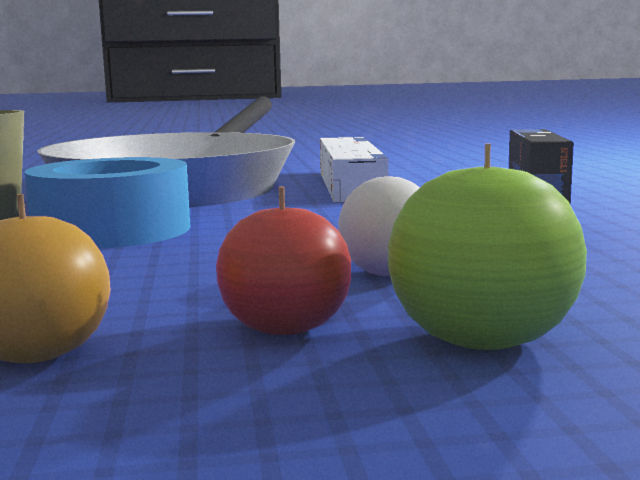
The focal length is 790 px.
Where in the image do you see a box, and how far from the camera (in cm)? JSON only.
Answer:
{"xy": [349, 165], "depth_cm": 67.8}

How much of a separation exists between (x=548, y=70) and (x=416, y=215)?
355.0cm

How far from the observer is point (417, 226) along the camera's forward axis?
31.7 centimetres

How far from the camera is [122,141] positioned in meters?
0.847

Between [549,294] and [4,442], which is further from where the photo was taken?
[549,294]

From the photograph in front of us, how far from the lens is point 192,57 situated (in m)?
2.425

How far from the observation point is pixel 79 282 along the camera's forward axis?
317 mm

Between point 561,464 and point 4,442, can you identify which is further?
point 4,442

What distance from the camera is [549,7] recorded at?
357.2 cm

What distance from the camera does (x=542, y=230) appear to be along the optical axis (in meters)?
0.303

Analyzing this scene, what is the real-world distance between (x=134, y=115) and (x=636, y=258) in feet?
4.993

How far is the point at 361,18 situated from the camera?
11.356ft

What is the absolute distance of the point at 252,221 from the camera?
0.347 m

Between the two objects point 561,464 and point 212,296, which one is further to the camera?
point 212,296

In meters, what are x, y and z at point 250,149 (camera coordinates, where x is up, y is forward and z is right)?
(0.096, 0.840, -0.074)

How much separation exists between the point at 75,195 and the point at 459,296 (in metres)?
0.314

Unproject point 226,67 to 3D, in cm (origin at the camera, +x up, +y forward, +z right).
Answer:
(53.3, 244.7, -28.9)

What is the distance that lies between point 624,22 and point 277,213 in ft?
12.189
